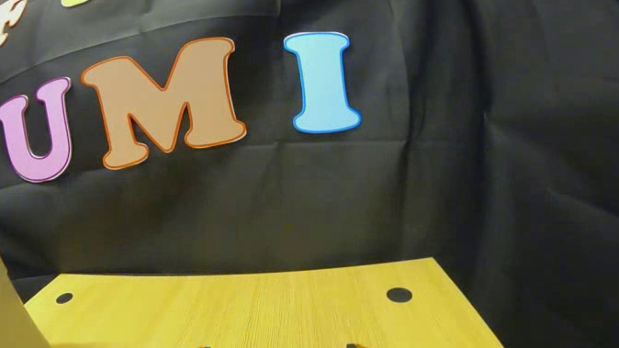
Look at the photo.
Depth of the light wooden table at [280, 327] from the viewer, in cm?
From the viewpoint of this photo, the light wooden table at [280, 327] is 49.4cm away.
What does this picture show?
It shows colourful letters on a black cloth backdrop behind a yellowish wooden surface.
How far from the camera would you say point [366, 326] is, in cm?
Measured from the camera, point [366, 326] is 49.5cm away.
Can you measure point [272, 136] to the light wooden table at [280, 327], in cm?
The estimated distance from the light wooden table at [280, 327] to point [272, 136] is 44.4cm.
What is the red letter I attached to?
The I is light blue, on black cloth.
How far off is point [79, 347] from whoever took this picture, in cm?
In this image, the depth of point [79, 347] is roughly 37.0cm.
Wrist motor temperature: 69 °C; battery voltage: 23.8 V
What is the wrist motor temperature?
69 °C
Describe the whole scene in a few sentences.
A yellowish wooden surface with dark round spots sits in front of a wrinkled black cloth. Colourful cut-out letters are fixed to the cloth, including a purple U, a tan M and a light blue I. Parts of other letters show at the top left.
